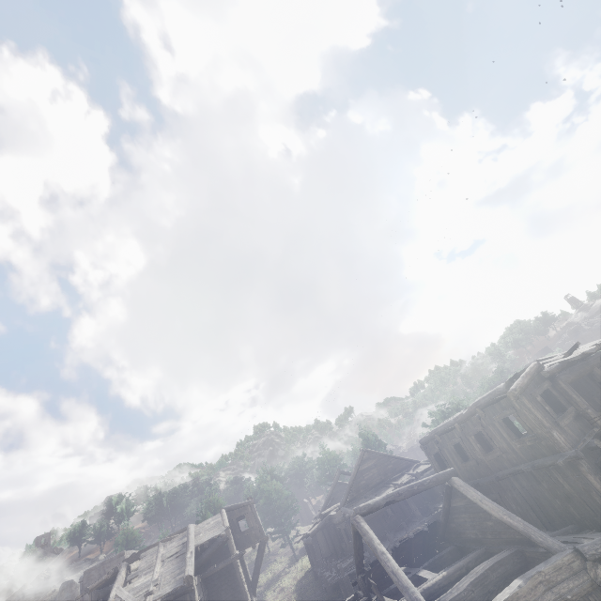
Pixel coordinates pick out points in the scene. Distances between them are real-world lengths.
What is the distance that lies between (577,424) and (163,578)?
23.4 meters

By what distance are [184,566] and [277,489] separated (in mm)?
23635

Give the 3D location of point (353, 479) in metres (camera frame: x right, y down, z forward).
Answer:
(4.59, 15.46, 25.97)

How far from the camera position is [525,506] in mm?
13266

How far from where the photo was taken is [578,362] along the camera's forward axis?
1380cm

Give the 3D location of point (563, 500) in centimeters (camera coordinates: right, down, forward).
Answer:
(1028, 782, 1173)

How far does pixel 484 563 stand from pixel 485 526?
5.99 ft

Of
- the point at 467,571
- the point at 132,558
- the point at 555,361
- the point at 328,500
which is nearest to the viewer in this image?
the point at 467,571

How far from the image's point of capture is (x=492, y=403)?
536 inches

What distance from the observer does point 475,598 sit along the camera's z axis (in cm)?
971

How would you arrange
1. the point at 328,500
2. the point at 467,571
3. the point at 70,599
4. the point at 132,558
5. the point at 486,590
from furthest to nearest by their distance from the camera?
the point at 70,599 → the point at 328,500 → the point at 132,558 → the point at 467,571 → the point at 486,590

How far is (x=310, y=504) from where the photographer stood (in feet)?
201

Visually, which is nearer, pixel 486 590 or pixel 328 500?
pixel 486 590

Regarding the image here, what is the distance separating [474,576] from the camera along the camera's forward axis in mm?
10180

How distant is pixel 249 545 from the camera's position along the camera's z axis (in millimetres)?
22609

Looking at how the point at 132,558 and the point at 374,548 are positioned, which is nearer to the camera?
the point at 374,548

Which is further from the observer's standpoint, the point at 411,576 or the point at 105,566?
the point at 105,566

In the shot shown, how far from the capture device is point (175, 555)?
792 inches

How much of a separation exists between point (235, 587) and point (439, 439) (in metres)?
17.8

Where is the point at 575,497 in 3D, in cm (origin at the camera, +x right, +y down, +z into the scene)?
(1029, 737, 1126)

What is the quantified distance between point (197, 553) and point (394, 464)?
17.3 metres

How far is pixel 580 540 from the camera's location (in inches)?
390

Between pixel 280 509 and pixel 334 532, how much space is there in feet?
47.7
